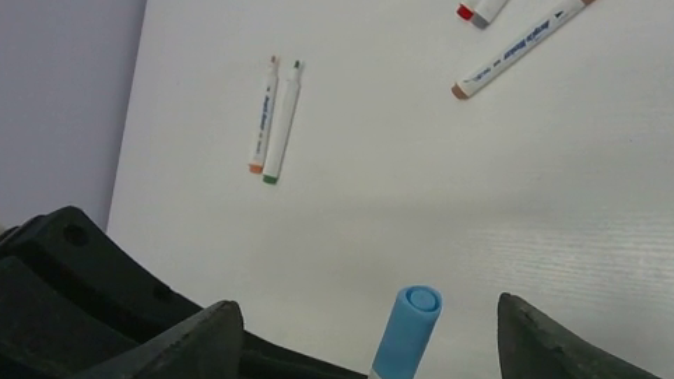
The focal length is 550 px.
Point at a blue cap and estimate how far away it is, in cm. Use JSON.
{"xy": [414, 315], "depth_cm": 14.3}
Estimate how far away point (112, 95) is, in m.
0.771
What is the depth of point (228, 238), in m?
0.536
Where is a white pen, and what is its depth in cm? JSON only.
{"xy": [292, 84], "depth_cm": 49.4}
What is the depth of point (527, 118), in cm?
32.4
